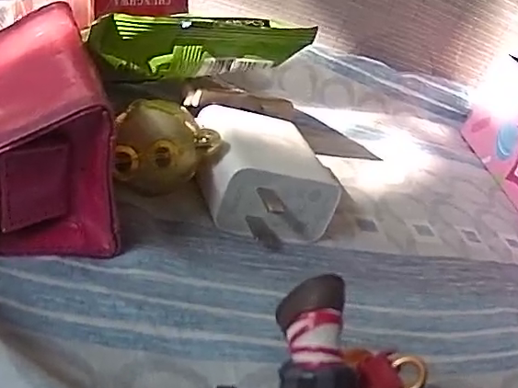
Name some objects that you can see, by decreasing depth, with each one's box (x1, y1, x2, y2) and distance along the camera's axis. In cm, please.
white power adapter: [197, 104, 342, 242]; 25.3 cm
green snack packet: [86, 13, 317, 81]; 24.2 cm
gold round figurine: [114, 98, 221, 195]; 23.5 cm

